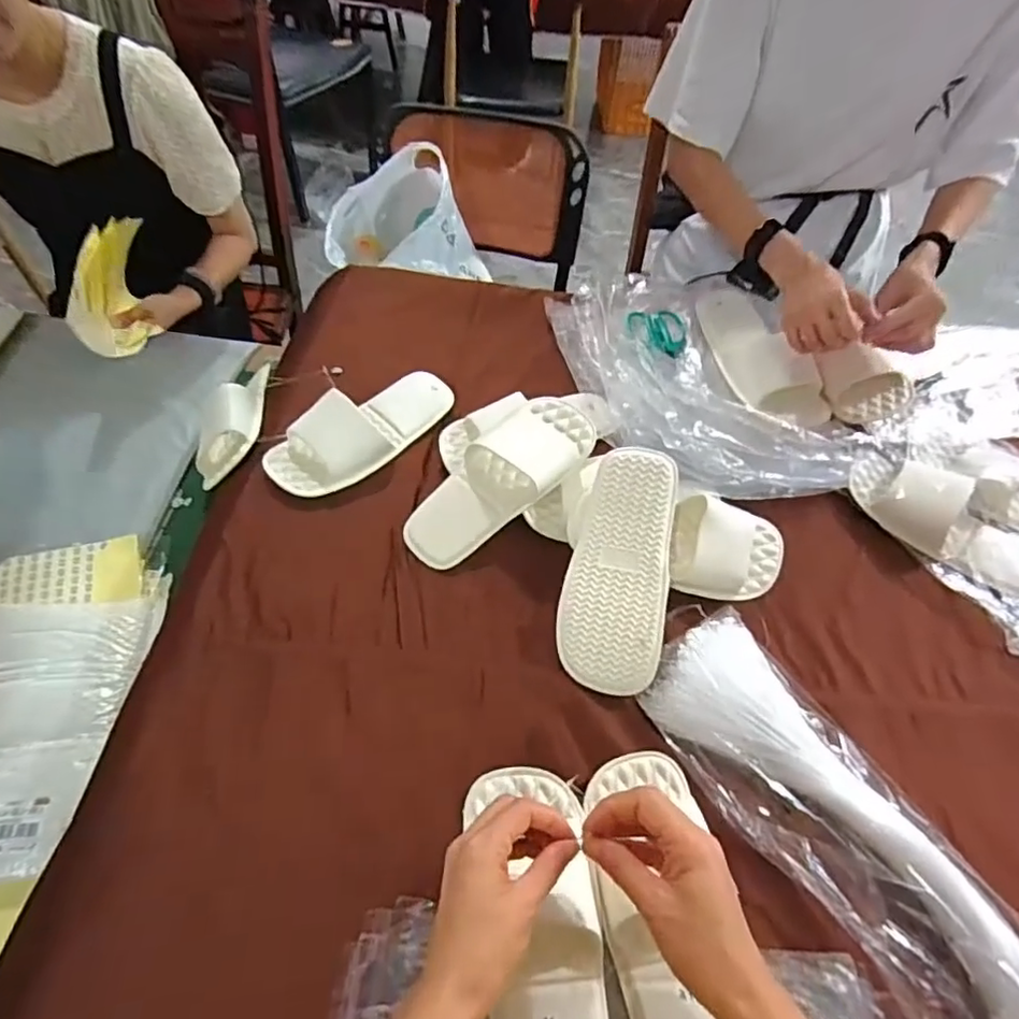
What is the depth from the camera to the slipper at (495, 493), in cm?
68.6
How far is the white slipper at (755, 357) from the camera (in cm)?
85.1
